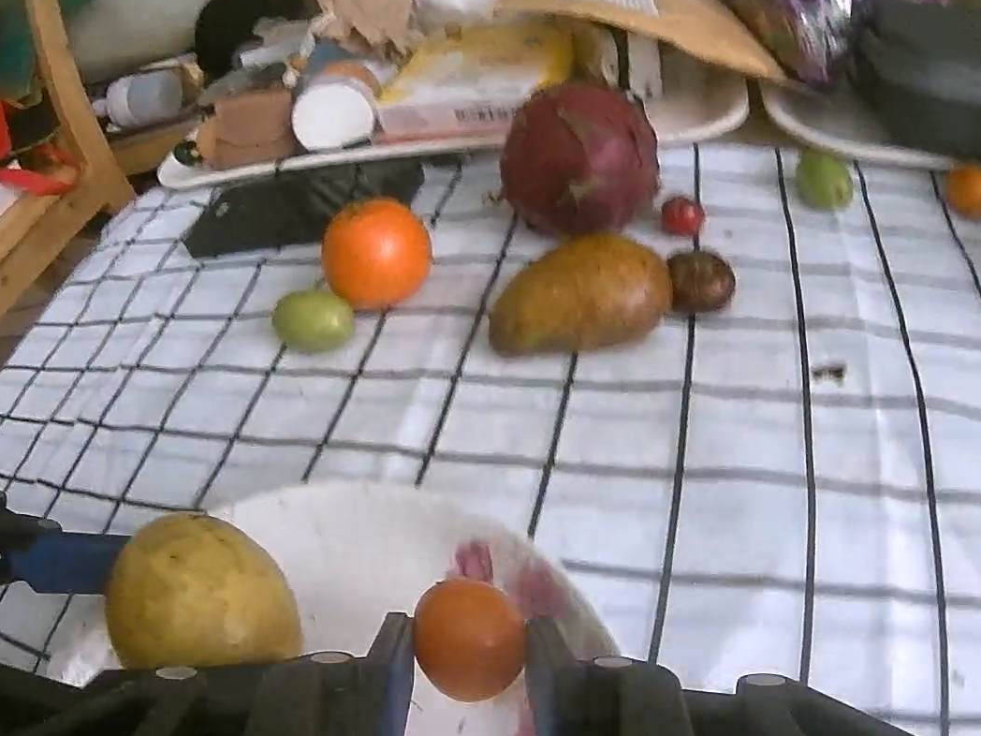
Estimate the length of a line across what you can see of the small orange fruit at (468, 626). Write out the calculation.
Actual size ≈ 2.5 cm
Endpoints: (468, 578), (468, 702)
Size in the image = 702 - 578 = 124 px
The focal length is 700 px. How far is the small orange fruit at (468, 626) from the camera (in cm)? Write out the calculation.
Depth = focal length × actual size / size in the image = 700 × 2.5 / 124 = 14.1 cm
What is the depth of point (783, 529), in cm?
21.1
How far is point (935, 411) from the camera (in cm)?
22.1
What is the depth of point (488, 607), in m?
0.133
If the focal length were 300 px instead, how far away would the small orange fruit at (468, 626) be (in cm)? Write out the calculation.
Depth = focal length × actual size / size in the image = 300 × 2.5 / 124 = 6.0 cm
